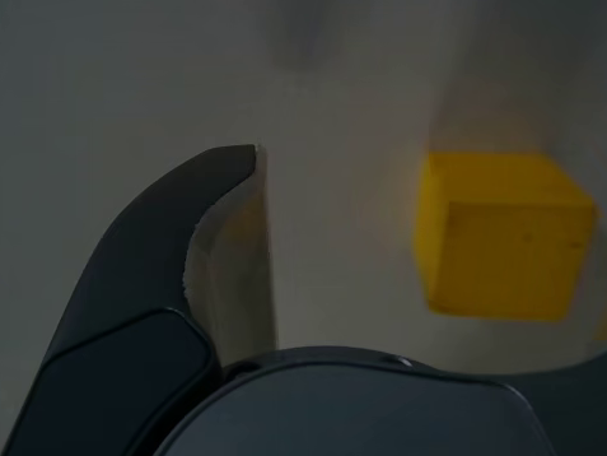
1. What's nearer the camera in this picture, the yellow cube or the spot at pixel (85, 247)? Not visible? Then just say "absent".
the yellow cube
2. What is the range offset of the spot at pixel (544, 339) behind the spot at pixel (181, 124) in cm?
approx. 4.1cm
3. Tell me the distance from the viewpoint to the spot at pixel (340, 199). In cm, please.
approx. 18.8cm
